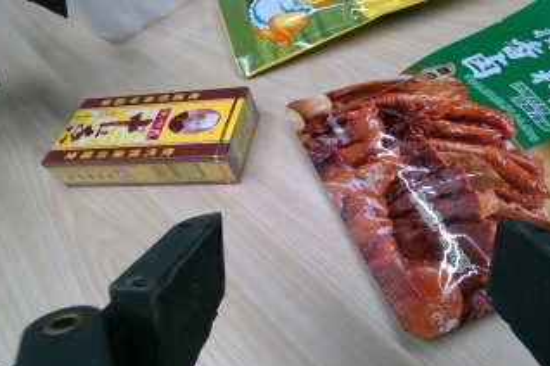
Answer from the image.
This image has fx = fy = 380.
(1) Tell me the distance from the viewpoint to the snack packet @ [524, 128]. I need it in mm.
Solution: 189 mm.
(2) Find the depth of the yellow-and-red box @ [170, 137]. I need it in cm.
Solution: 21.5 cm.
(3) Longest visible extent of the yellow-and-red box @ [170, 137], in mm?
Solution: 124 mm.
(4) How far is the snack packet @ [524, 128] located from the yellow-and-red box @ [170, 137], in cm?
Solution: 19.2 cm.
